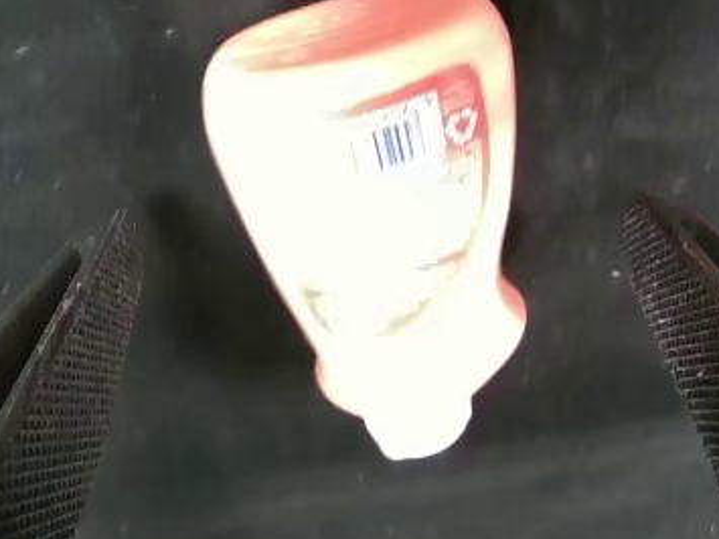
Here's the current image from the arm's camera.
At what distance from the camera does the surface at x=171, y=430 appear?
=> 18.7 cm
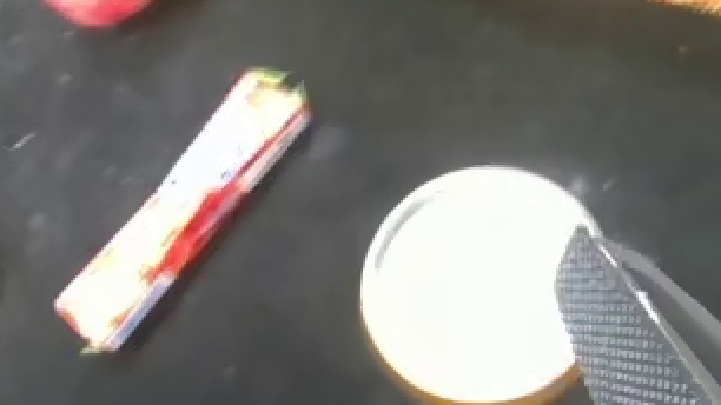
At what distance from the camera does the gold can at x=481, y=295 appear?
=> 19.9 cm
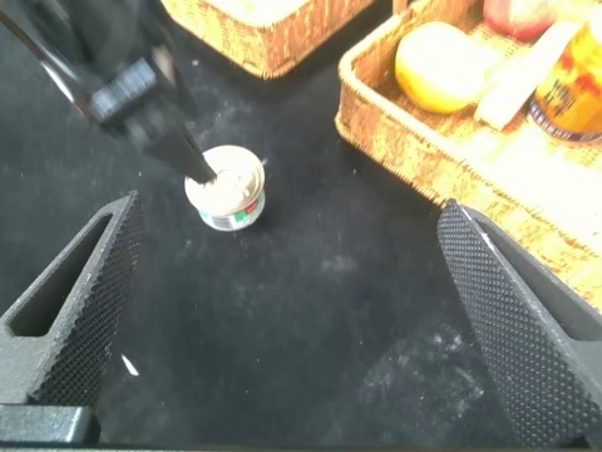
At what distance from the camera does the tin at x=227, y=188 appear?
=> 32.7 cm
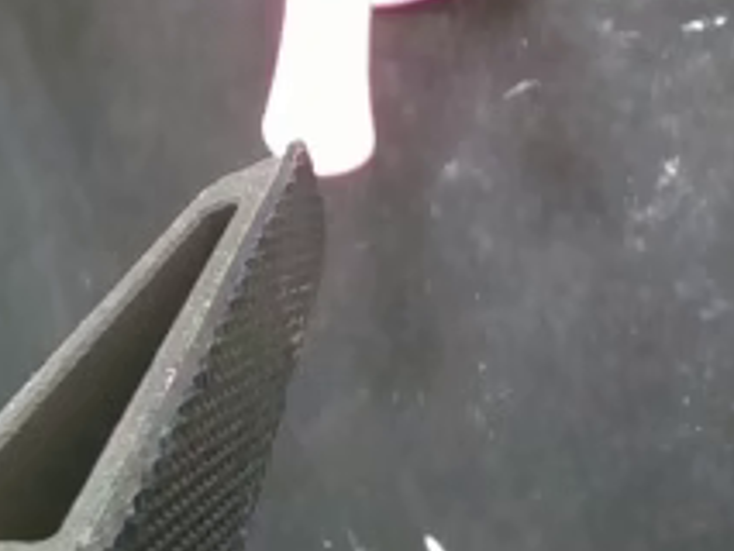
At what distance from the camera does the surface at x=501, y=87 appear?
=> 29.8 cm
